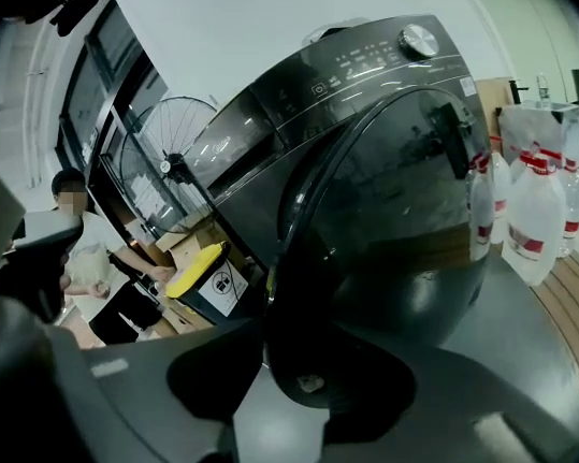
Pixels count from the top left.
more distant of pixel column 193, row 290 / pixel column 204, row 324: Pixel column 204, row 324.
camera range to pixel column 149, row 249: 223.4 cm.
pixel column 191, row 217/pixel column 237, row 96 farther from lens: Pixel column 191, row 217.
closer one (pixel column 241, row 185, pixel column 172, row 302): Pixel column 241, row 185.
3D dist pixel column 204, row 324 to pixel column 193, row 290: 59.7 cm.
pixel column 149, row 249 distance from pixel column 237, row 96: 306.1 cm.
